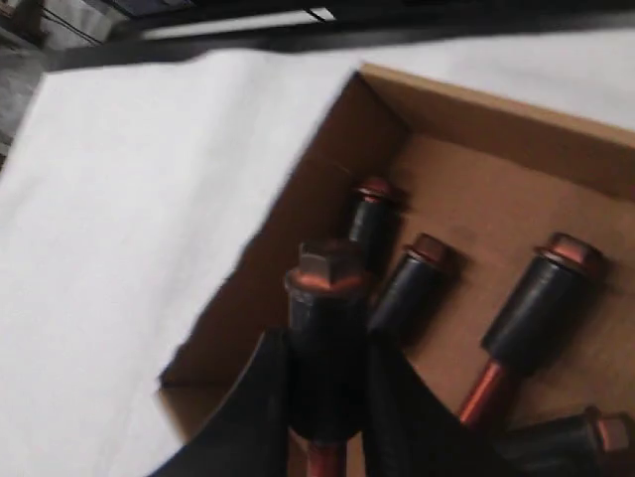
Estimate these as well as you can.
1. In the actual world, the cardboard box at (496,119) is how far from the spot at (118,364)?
0.261m
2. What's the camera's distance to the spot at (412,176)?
0.213m
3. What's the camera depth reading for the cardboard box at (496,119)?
0.150m
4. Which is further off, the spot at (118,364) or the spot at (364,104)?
The spot at (118,364)
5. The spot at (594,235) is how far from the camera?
0.164m
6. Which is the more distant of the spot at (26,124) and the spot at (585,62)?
The spot at (26,124)
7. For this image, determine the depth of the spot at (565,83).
0.191m
